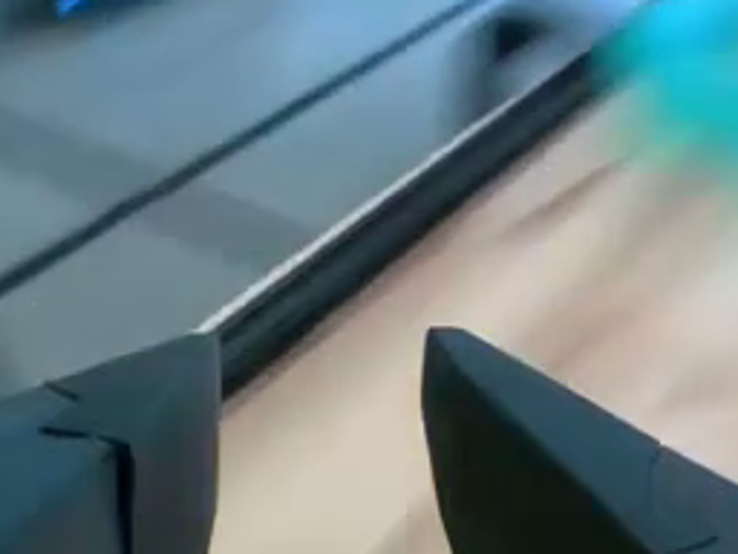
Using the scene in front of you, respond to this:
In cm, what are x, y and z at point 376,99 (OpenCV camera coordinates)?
(1.2, -50.1, 263.8)

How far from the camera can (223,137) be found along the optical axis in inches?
99.04

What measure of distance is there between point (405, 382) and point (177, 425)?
1.061ft

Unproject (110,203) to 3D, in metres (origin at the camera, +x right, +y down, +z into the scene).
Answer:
(-0.643, -0.182, 2.253)

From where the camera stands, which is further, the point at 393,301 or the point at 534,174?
the point at 534,174

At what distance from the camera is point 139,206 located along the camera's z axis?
2.233 m

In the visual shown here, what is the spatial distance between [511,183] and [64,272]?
5.443 feet

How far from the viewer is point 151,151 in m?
2.460

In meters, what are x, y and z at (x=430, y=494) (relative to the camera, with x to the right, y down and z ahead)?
(0.021, 0.078, 0.350)

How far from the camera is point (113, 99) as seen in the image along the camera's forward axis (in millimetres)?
2776

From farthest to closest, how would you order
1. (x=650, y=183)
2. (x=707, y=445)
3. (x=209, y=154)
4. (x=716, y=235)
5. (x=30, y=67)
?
(x=30, y=67) → (x=209, y=154) → (x=650, y=183) → (x=716, y=235) → (x=707, y=445)

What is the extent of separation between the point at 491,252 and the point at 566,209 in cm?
5.7

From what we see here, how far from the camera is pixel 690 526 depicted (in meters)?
0.067

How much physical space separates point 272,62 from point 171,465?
2937 millimetres

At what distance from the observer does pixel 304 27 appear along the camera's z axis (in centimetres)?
313.3

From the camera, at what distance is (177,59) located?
3.009 meters

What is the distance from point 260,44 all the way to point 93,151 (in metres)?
0.805

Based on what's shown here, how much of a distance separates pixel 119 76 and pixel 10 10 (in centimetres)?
77.7

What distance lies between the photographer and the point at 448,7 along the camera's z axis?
3201 millimetres

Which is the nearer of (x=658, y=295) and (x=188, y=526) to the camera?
(x=188, y=526)

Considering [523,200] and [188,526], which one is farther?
[523,200]

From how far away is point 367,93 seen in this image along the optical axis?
268.1 centimetres

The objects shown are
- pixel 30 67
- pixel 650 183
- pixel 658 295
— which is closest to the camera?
pixel 658 295
